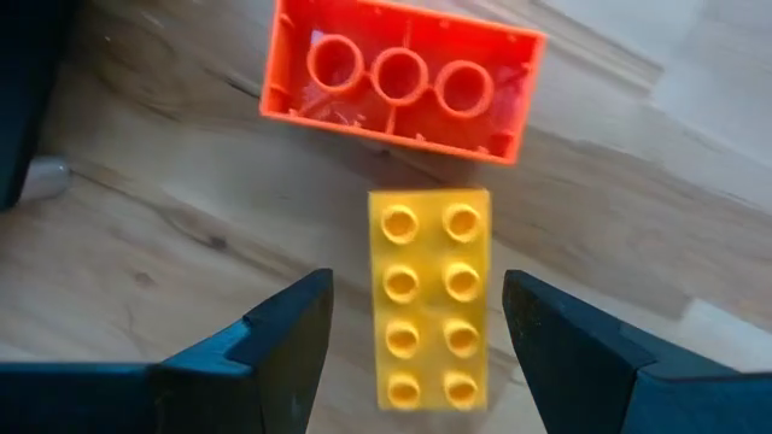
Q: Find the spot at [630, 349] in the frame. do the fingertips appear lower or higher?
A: In the frame, the fingertips appear higher than the spot at [630, 349].
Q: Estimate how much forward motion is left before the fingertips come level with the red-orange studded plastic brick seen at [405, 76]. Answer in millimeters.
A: Something like 7mm.
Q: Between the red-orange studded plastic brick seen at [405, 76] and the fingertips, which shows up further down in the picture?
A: The fingertips are further down in the picture.
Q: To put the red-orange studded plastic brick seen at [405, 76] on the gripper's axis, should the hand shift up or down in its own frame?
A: It's up.
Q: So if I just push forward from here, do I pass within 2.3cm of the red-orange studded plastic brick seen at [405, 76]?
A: No
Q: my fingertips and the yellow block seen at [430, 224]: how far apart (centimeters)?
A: About 1.9cm from the yellow block seen at [430, 224].
